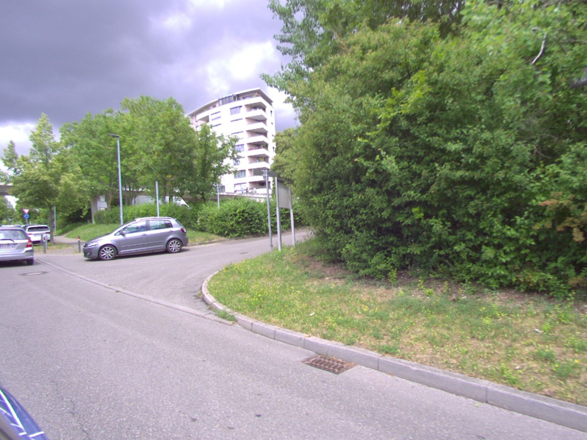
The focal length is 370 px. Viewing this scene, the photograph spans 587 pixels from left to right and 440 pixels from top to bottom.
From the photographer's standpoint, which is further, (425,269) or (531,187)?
(425,269)

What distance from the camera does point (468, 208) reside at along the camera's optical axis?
5325mm

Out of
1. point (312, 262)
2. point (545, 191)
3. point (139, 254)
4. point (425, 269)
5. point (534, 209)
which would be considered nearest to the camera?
point (534, 209)

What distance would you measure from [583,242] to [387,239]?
9.15 feet

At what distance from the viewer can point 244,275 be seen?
8.63 m

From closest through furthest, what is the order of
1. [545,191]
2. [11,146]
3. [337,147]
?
[545,191], [337,147], [11,146]

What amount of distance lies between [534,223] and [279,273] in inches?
199

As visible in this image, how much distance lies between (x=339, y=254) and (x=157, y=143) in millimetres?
17860

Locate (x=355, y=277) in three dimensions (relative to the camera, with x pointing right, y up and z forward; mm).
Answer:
(1150, -1043, 6844)

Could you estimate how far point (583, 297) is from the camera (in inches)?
180

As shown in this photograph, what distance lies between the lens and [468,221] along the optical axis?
6.43 m

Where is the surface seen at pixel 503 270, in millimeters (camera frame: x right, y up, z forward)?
(3037, -702, 5268)

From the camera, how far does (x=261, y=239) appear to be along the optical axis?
21724 mm

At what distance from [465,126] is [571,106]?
121 cm

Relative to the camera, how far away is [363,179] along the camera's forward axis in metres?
6.44

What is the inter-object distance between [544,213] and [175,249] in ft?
46.1

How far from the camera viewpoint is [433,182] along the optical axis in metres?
5.62

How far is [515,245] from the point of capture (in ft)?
16.8

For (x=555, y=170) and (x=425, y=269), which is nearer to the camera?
(x=555, y=170)

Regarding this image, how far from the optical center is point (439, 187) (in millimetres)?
5287

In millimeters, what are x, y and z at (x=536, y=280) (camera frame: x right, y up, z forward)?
(3242, -787, 4869)

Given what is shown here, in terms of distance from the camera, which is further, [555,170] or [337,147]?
[337,147]

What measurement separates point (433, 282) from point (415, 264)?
621 millimetres
